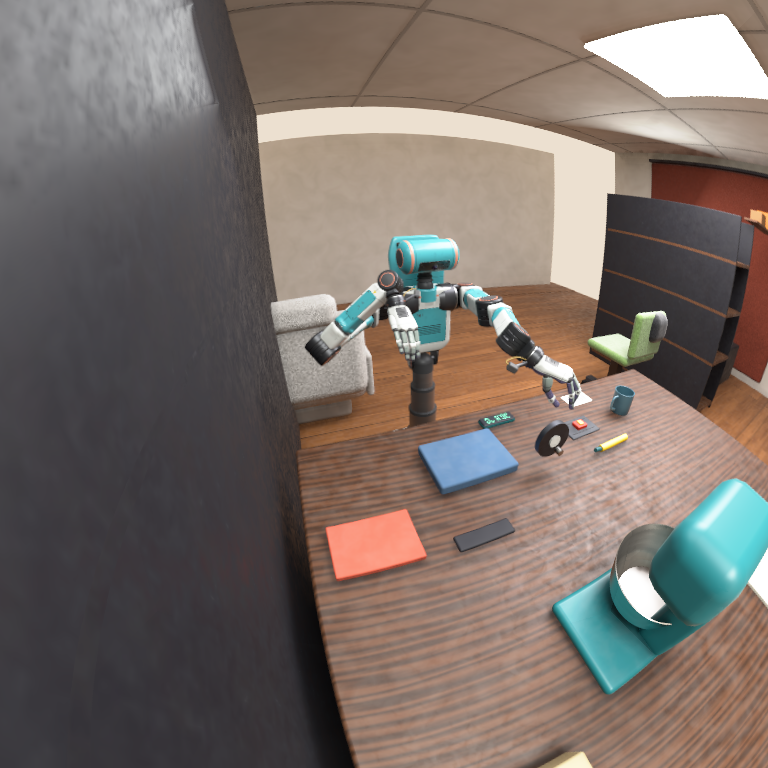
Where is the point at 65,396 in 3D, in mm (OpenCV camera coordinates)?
(-230, 9, 165)

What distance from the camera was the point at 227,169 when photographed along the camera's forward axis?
854 millimetres

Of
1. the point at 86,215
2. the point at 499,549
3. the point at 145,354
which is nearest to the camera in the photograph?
the point at 86,215

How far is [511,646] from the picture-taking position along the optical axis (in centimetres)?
50.1

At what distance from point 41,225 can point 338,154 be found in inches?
229.60

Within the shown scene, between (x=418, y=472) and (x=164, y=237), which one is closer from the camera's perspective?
(x=164, y=237)

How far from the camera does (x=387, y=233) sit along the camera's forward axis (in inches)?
216.62

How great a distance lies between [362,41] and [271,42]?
622 mm

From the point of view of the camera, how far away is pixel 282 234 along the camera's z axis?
5038mm

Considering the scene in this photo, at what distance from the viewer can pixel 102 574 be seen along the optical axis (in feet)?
0.504

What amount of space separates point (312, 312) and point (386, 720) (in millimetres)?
2031

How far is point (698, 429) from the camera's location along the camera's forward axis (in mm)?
972

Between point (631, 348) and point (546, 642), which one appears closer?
point (546, 642)

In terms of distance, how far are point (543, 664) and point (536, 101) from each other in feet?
14.174

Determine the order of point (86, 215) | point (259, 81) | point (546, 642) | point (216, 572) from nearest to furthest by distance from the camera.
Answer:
point (86, 215) < point (216, 572) < point (546, 642) < point (259, 81)

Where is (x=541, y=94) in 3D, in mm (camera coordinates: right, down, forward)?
(1583, -2910, 2213)

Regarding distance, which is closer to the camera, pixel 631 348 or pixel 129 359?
pixel 129 359

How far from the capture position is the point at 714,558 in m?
0.250

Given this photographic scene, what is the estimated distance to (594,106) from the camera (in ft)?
7.119

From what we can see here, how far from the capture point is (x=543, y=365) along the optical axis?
2.539ft

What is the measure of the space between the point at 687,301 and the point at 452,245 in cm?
269.8

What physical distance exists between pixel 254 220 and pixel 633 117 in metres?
4.039

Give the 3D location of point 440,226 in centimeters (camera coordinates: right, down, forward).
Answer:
(104.2, -290.5, 567.0)
